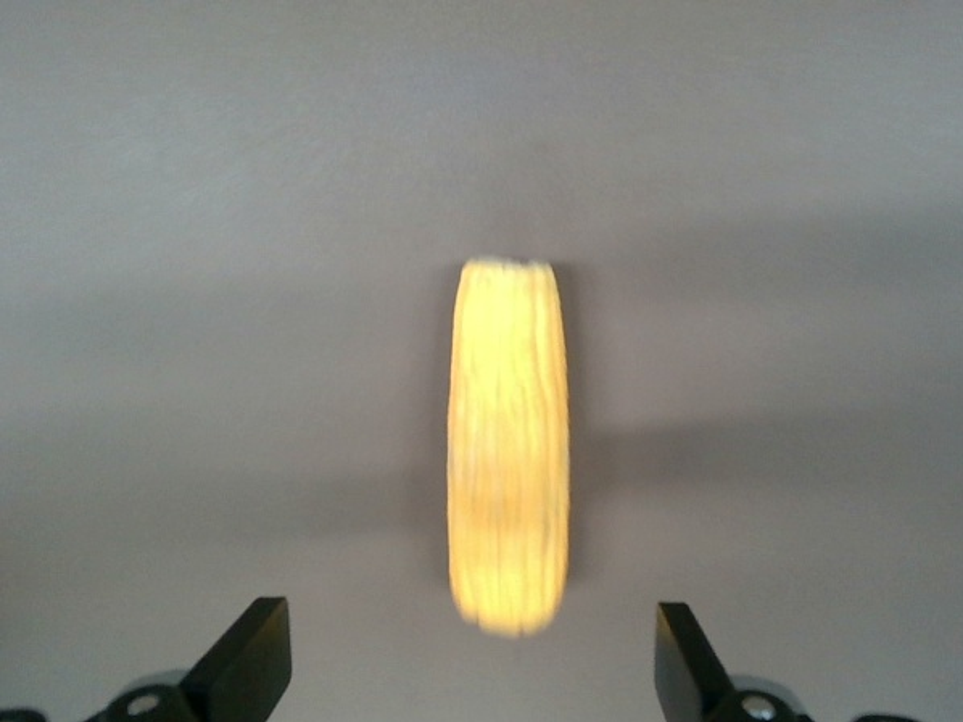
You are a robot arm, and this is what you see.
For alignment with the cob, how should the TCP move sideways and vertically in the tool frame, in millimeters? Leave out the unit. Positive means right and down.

(8, -30)

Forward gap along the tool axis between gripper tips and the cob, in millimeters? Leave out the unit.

78

